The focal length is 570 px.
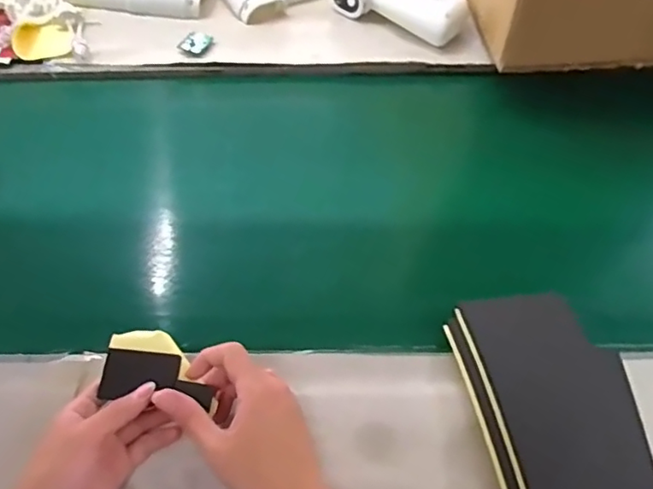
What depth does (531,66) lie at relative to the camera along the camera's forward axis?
0.708m

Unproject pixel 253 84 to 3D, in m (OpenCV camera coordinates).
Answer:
(-0.094, -0.199, 0.720)

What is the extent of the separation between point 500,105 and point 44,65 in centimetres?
59.1

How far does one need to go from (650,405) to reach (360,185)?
37.8cm

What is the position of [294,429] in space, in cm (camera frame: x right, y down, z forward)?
(-2.5, 13.6, 41.1)

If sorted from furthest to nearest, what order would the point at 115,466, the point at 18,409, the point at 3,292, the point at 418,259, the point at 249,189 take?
1. the point at 418,259
2. the point at 249,189
3. the point at 3,292
4. the point at 18,409
5. the point at 115,466

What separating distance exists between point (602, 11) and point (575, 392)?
0.426 metres

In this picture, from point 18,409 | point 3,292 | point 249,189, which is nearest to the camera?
point 18,409

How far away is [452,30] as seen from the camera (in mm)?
767

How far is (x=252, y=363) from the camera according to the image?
0.422 metres

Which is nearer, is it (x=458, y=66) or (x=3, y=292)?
(x=3, y=292)

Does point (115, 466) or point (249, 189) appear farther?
point (249, 189)

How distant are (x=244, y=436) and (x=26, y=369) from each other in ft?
0.720

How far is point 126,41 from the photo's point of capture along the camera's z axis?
76.3 cm

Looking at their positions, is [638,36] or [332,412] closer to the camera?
[332,412]

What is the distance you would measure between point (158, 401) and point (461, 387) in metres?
0.245

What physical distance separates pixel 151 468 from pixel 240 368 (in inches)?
4.38

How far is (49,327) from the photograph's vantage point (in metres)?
0.509

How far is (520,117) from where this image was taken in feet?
2.539

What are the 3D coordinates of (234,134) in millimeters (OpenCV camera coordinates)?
(-110, -128, 670)

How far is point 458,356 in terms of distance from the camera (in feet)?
1.619

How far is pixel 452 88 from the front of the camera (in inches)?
30.02

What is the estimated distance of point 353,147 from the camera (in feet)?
2.362
